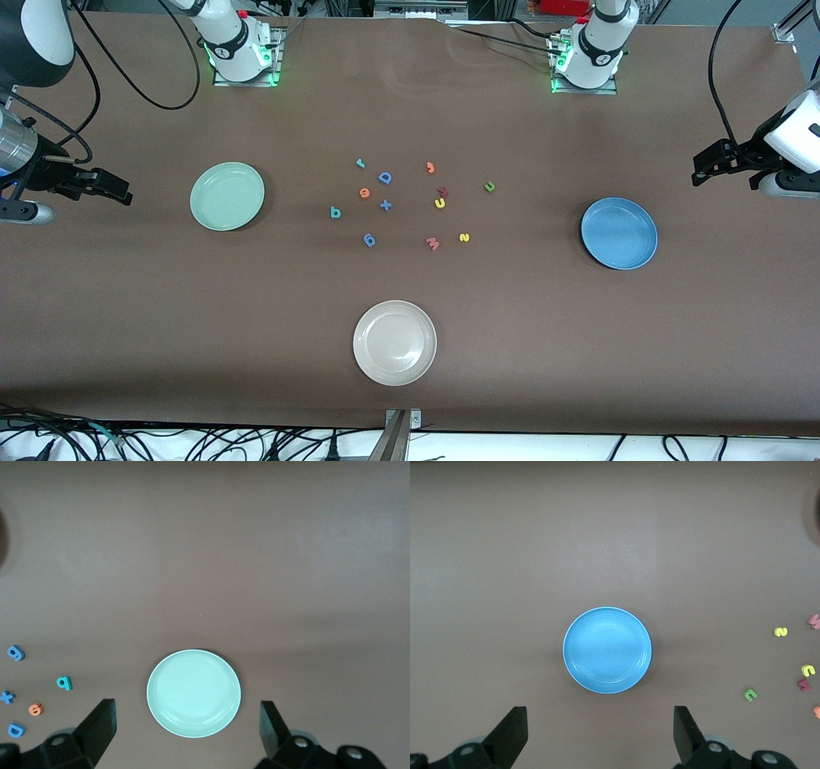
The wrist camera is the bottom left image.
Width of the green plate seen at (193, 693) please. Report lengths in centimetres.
20.0 centimetres or so.
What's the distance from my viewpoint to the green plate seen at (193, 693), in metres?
0.543 metres.
